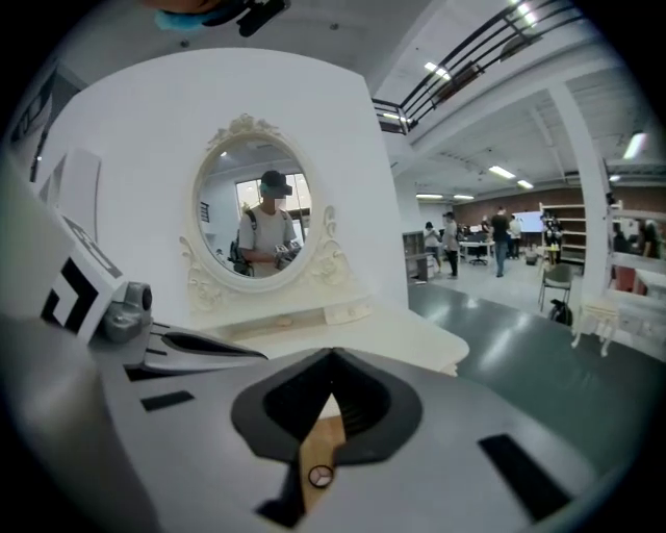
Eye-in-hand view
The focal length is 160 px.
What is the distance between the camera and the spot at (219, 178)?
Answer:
48.8 cm or so.
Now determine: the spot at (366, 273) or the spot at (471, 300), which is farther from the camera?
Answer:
The spot at (471, 300) is the farther one.
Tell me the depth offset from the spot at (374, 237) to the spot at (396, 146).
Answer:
The spot at (396, 146) is farther by 136.9 cm.
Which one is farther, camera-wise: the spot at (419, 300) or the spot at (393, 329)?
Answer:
the spot at (419, 300)
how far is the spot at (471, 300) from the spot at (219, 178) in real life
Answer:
Just about 295.5 cm.
